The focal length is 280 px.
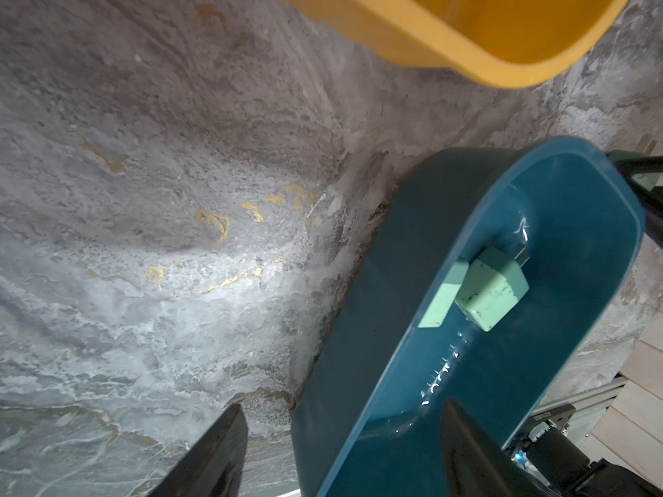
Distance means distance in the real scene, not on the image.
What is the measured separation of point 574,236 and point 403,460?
204 millimetres

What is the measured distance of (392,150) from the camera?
0.147 meters

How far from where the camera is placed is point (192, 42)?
0.337 feet

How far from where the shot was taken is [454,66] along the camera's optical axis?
7.3cm

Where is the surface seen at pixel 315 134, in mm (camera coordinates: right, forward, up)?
(-7, 130, 49)

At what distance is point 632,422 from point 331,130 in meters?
0.830

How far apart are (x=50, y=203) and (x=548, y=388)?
291mm

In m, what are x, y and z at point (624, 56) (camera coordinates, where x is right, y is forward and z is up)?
(0.199, 0.181, 0.122)

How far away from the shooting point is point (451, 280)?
16.0cm

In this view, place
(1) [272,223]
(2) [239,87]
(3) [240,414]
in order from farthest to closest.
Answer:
(1) [272,223], (2) [239,87], (3) [240,414]

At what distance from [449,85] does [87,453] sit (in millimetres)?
264

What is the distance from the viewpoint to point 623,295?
13.76 inches

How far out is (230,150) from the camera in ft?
0.395

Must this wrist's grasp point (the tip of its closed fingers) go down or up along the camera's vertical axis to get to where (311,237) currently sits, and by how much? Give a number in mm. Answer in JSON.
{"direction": "up", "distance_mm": 57}

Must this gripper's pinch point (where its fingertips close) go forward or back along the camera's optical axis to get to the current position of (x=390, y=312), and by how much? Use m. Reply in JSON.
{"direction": "forward", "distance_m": 0.026}

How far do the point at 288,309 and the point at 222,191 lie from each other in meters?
0.071

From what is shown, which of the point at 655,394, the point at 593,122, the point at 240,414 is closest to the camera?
the point at 240,414

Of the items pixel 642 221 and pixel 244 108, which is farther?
pixel 642 221

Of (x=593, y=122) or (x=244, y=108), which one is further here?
(x=593, y=122)

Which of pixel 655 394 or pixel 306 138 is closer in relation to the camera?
pixel 306 138

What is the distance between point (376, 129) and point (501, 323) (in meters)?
0.180

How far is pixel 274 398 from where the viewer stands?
0.612 ft

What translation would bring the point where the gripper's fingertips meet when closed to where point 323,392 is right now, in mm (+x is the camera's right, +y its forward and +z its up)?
(-9, 64, -26)

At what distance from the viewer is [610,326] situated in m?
0.378

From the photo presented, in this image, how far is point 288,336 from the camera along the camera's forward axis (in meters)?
0.171

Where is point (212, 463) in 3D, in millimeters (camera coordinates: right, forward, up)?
(-29, 70, -50)

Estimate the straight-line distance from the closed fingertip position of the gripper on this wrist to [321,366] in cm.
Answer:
7.9
